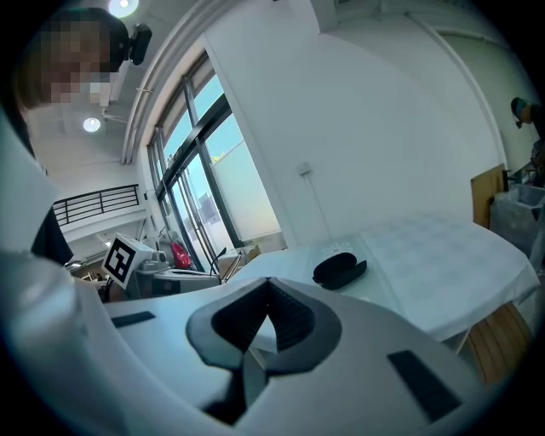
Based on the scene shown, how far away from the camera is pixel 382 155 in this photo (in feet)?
2.112

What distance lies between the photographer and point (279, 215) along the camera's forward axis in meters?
1.074

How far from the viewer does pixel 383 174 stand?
67.2cm

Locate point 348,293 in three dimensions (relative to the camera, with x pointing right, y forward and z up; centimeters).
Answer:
(21.5, 29.5, -21.8)

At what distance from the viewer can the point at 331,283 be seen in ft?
1.098

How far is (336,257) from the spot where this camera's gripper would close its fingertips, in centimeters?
41.3

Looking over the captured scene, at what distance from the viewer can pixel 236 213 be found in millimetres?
1733

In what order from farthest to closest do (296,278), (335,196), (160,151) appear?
(160,151) > (335,196) > (296,278)

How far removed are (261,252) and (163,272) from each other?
1.663 metres

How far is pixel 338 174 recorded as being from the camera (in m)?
0.816

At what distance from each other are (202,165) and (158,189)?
2079mm

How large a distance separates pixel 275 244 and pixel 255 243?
0.304 metres

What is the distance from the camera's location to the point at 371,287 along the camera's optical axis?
27.1 cm

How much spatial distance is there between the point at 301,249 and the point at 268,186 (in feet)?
1.873

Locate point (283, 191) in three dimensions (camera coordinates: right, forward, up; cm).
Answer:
(10.1, 102.7, 19.4)

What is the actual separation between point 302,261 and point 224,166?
1573 mm

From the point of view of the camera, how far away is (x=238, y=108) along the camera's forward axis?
1000 mm

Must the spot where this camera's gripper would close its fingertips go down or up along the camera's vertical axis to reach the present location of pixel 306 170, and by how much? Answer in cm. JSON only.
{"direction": "up", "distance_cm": 37.9}

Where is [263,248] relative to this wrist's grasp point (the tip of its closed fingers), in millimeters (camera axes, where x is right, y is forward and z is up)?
(-103, 1652, -408)

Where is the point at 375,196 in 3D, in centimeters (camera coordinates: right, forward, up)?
(70.1, 73.0, 12.8)

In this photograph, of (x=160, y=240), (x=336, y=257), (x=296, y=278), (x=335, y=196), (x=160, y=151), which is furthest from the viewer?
(x=160, y=151)

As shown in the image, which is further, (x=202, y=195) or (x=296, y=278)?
(x=202, y=195)

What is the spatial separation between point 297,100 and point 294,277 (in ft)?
3.888

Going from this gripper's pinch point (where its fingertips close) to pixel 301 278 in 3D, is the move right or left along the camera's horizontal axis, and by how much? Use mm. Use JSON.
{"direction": "right", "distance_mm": 124}

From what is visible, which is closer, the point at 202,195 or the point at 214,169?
the point at 214,169

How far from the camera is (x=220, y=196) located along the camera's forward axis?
5.816ft
